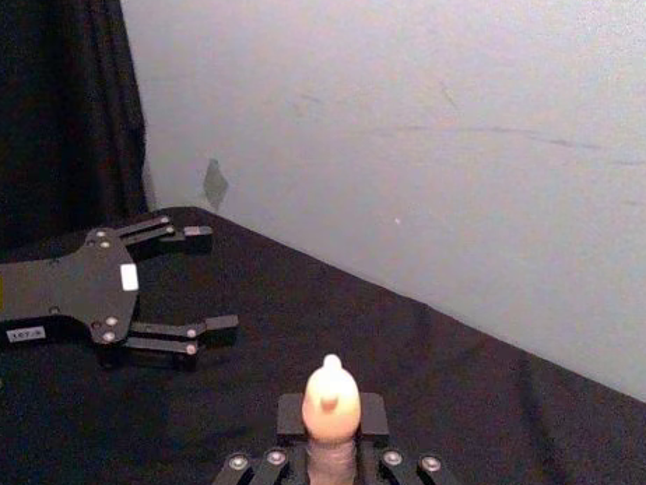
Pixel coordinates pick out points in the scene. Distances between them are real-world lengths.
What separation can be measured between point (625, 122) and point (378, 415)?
308mm

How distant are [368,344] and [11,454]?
281 millimetres

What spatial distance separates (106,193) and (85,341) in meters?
0.644

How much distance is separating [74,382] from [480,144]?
0.385 m

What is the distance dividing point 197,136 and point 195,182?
0.254ft

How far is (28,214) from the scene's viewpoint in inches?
33.39

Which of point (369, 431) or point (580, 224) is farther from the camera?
point (580, 224)

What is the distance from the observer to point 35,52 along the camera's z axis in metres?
0.793

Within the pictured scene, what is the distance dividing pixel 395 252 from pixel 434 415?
19.7 cm

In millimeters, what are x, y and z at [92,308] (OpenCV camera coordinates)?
(-122, 35, 287)

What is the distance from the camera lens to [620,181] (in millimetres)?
375

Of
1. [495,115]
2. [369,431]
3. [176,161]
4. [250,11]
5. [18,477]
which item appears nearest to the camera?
[369,431]

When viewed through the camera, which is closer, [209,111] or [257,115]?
[257,115]

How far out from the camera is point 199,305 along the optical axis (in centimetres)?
55.3

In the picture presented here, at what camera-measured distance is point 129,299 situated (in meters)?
0.294

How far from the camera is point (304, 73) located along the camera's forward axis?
0.576 meters

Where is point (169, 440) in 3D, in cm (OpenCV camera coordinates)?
(-10.8, 14.0, 38.4)

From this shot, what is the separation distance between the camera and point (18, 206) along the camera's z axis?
0.833m

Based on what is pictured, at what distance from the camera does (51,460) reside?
371 mm

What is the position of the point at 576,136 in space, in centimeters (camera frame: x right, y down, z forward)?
(17.7, -7.4, 38.8)

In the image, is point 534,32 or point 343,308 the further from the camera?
point 343,308

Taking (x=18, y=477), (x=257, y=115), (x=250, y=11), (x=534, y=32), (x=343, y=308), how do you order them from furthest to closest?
(x=257, y=115)
(x=250, y=11)
(x=343, y=308)
(x=534, y=32)
(x=18, y=477)

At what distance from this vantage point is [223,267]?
0.628m
